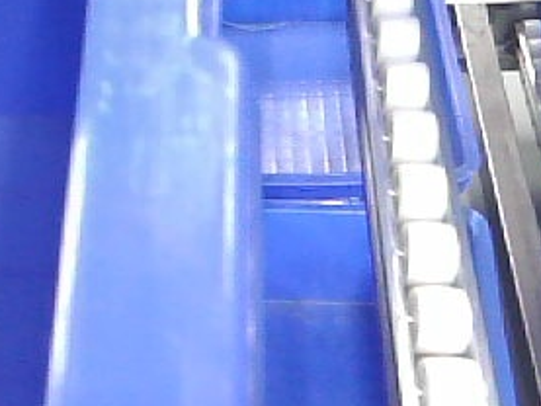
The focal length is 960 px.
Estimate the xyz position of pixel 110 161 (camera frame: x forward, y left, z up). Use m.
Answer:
(0.120, 0.020, 0.005)

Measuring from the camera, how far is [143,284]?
4.33 inches

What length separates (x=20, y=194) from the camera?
1.020ft

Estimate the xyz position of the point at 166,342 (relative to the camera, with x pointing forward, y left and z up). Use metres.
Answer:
(0.105, 0.011, -0.015)

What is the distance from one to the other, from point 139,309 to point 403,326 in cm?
34.4

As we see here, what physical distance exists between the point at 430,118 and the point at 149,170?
414mm

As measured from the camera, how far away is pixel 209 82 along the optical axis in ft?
0.426

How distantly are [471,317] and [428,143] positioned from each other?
0.333ft

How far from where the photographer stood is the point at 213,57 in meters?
0.133

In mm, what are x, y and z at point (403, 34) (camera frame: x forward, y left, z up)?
(565, -73, 95)

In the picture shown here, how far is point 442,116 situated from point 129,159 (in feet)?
1.395

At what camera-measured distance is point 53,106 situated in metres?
0.332

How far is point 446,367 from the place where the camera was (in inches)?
16.92

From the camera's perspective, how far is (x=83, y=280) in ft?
0.362

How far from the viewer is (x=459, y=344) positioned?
43.9cm

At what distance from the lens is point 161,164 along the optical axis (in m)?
0.120
